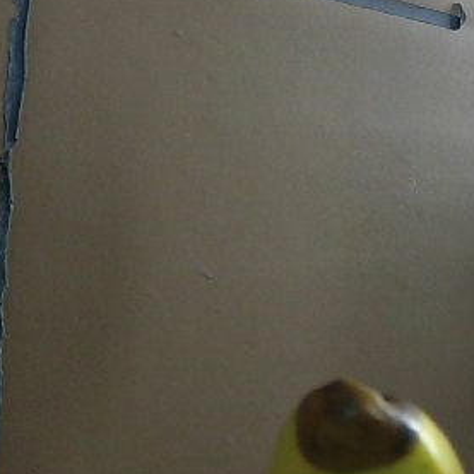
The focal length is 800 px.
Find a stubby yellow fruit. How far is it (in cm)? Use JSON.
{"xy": [365, 466], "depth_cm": 14.3}
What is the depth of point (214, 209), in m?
0.418
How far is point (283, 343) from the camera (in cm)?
44.8
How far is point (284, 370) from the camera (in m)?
0.449
